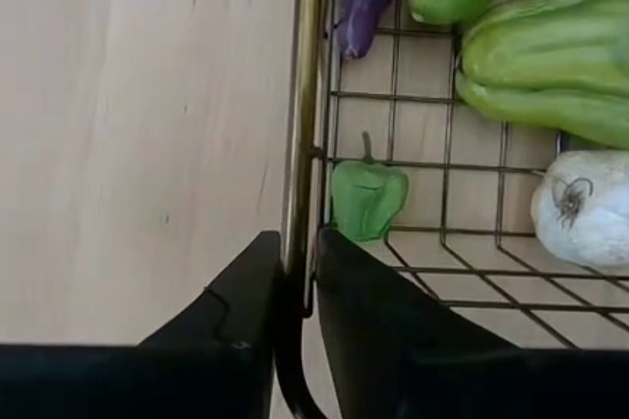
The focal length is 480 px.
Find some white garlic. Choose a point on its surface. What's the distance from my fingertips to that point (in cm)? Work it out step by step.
Where the fingertips would meet: pixel (298, 255), depth ≈ 11.0 cm
White garlic: pixel (603, 208), depth ≈ 17.2 cm
Forward = object depth - fingertip depth = 17.2 - 11.0 = 6.2 cm
Right of the fingertips ≈ 11.8 cm
Down from the fingertips ≈ -0.6 cm
Total distance = √(forward² + right² + down²) = √(6.2² + 11.8² + (-0.6)²) = 13.3 cm
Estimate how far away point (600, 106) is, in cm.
16.7
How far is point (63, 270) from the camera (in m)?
0.199
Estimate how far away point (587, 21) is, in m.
0.159
